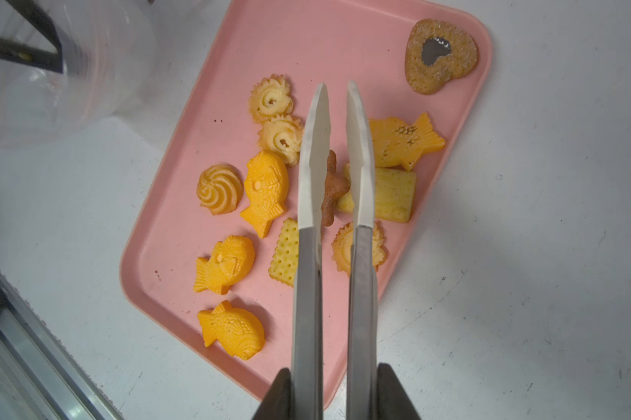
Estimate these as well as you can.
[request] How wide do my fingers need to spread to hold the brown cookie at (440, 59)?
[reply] Approximately 5.0 cm
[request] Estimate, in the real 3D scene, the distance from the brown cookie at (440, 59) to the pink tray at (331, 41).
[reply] Approximately 9.1 cm
